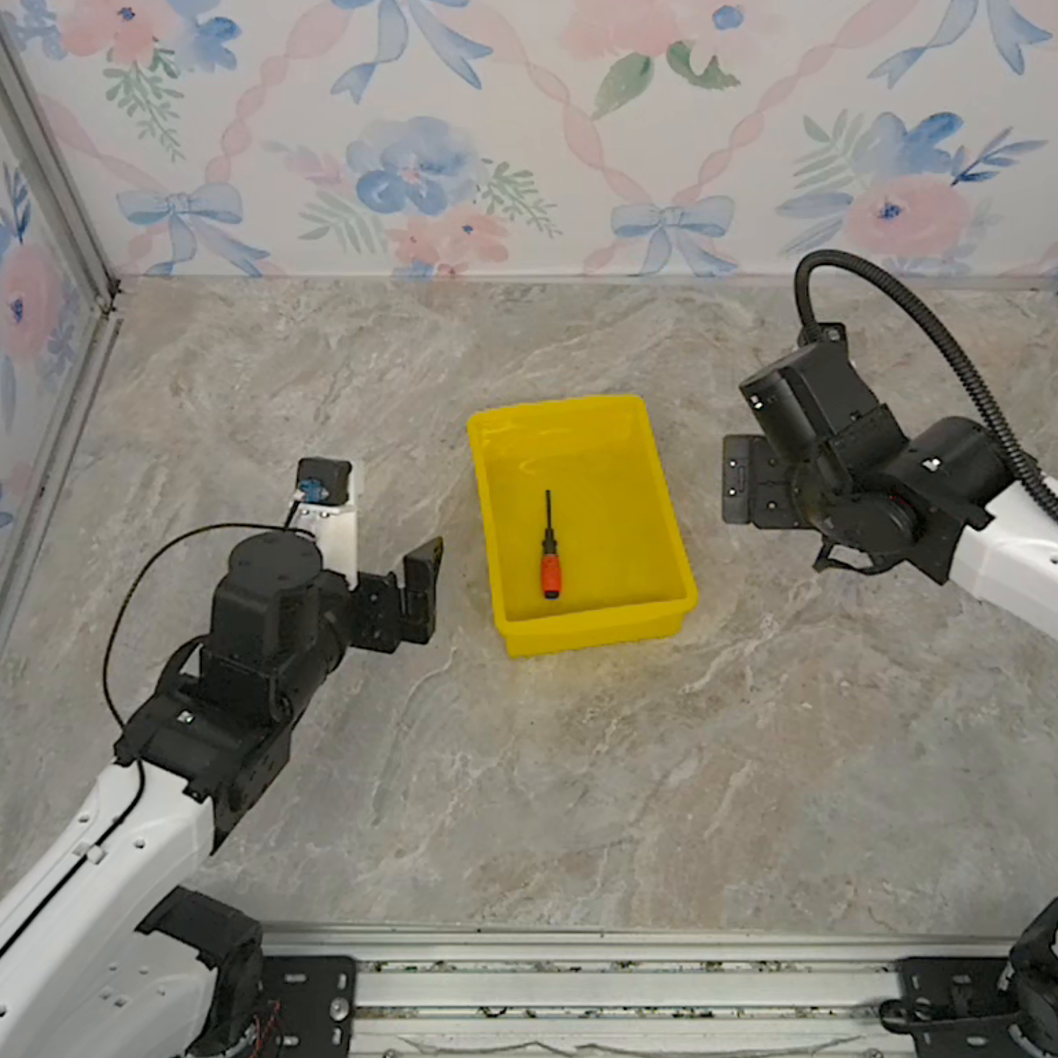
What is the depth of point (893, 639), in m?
0.947
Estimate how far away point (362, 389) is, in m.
1.132
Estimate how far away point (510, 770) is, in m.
0.871
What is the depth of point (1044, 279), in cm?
125.8
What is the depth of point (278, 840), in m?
0.836
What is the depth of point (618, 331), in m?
1.183
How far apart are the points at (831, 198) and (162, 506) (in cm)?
80.1
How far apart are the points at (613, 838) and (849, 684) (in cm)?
25.5
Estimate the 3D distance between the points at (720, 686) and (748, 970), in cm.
22.3
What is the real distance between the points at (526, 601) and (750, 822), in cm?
27.2
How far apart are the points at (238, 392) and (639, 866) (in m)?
0.638
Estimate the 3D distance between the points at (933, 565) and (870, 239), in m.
0.736
